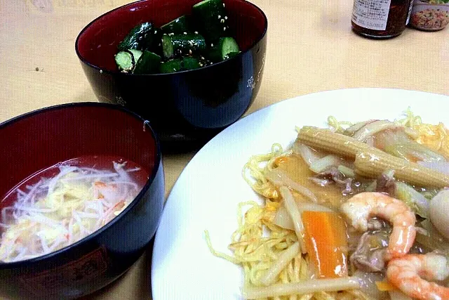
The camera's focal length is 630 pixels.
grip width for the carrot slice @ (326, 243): 24mm
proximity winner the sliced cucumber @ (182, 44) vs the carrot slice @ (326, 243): The carrot slice
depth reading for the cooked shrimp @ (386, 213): 360mm
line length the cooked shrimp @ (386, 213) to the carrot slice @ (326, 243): 38mm
